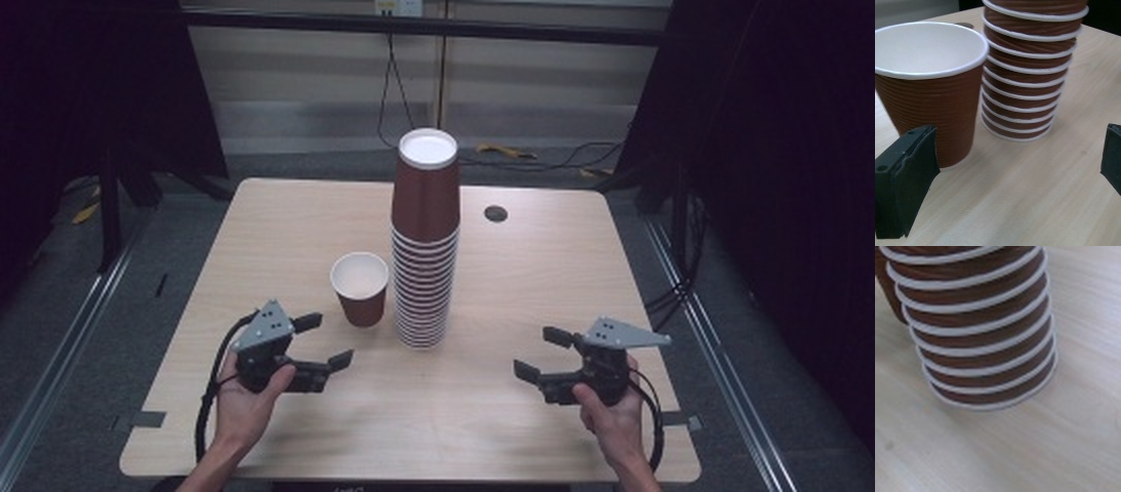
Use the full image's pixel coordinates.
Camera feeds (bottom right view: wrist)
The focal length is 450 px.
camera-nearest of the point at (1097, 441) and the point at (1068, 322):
The point at (1097, 441)
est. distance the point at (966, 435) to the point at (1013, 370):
46 millimeters
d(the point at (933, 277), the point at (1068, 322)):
137 millimeters
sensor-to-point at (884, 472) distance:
242 millimeters
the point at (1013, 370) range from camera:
256 millimeters
